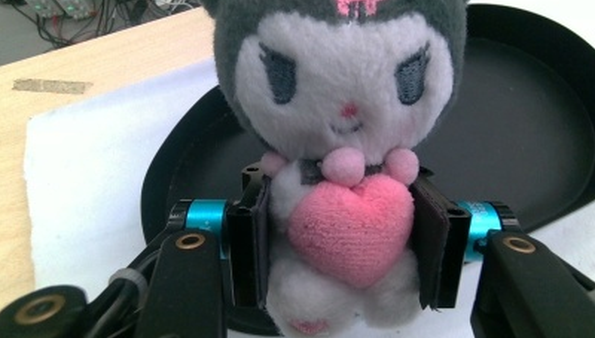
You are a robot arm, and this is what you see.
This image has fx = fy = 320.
Say which is more distant from the camera: pixel (458,139) or the plush toy at (338,142).
pixel (458,139)
If I'm looking through this camera, how far away is pixel (66,76)? No need to be exact.
about 28 cm
What's the camera's distance to pixel (591,294)? No need to be exact.
about 6 cm
What's the camera depth reading for pixel (449,94)? No need to be exact.
about 6 cm
In this picture, how far from the camera is pixel (400,146)? No need to be exact.
about 6 cm
Please tell me the depth of pixel (66,218) as seen from the camera. No need to be exact.
about 20 cm
What depth would a depth sensor at the camera report for pixel (527,82)? No need to be exact.
about 23 cm
